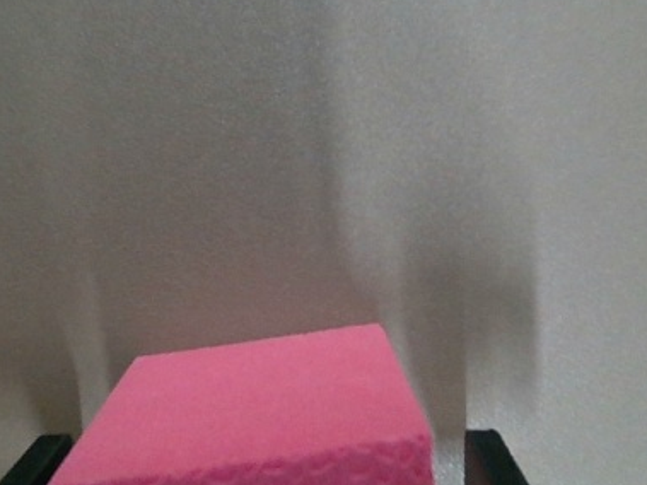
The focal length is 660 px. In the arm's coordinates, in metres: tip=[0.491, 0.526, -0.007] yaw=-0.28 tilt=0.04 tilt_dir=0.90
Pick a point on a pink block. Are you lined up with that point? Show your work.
Pink block: pixel (248, 473)
Where the gripper would land: (271, 439)
Offset right in the image ≈ -0.001 m
Offset up in the image ≈ 0.024 m (measured in the arm's xy plane; from this camera angle, the point appears below the landing spot)
Image right, in the arm's axes = (cos(yaw), sin(yaw)) = (cos(-0.28), sin(-0.28)) = (0.961, -0.276)
Image up, in the arm's axes = (-sin(yaw), cos(yaw)) = (0.276, 0.961)
Move = offset right · image right + offset up · image up = -0.001 · (0.961, -0.276) + 0.024 · (0.276, 0.961) = (0.006, 0.023) m
Goal = tip + move = (0.491, 0.526) + (0.006, 0.023) = (0.497, 0.549) m
Length of the move = √(0.006² + 0.023²) = 0.024 m
Lined up (within 0.02 m)? 0.024 ≥ 0.02, so no
